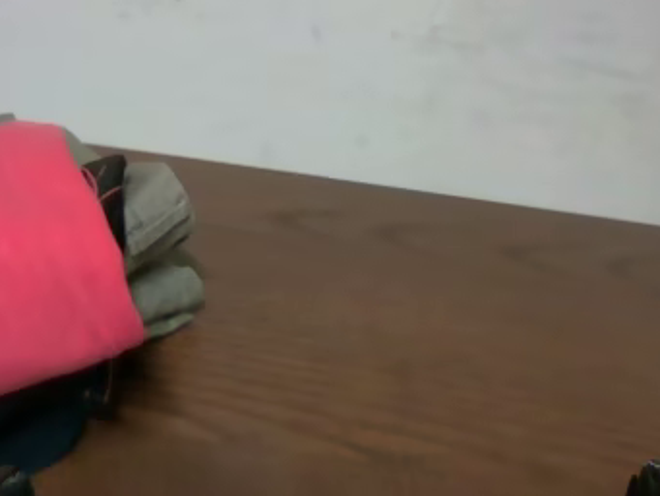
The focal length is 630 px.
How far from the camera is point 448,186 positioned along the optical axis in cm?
60.5

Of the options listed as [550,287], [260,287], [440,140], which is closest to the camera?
[260,287]

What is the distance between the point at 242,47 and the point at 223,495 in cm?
39.7

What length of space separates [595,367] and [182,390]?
0.863 feet

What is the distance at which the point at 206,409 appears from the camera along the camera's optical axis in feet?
1.080

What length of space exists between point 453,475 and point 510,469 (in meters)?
0.032

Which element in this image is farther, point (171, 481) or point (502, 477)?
point (502, 477)

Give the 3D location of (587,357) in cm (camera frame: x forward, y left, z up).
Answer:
(41.5, -17.2, -7.3)

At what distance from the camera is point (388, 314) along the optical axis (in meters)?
0.426

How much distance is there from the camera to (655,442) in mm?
353

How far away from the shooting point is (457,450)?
32.8 centimetres

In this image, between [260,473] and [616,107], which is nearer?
[260,473]

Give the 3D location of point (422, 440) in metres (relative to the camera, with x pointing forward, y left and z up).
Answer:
(0.331, -0.050, -0.103)

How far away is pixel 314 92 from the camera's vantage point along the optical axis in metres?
0.571

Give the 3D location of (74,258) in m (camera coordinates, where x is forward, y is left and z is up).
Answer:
(0.226, 0.091, -0.004)

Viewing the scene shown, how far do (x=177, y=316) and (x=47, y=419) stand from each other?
0.375 ft

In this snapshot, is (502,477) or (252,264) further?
(252,264)

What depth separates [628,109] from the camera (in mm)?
564

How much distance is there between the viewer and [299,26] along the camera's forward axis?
0.546 m

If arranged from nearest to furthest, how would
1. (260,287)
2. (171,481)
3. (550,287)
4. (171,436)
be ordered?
(171,481) → (171,436) → (260,287) → (550,287)

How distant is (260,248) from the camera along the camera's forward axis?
0.478 metres

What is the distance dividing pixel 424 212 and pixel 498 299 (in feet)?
0.450

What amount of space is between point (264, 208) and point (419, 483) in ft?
0.955
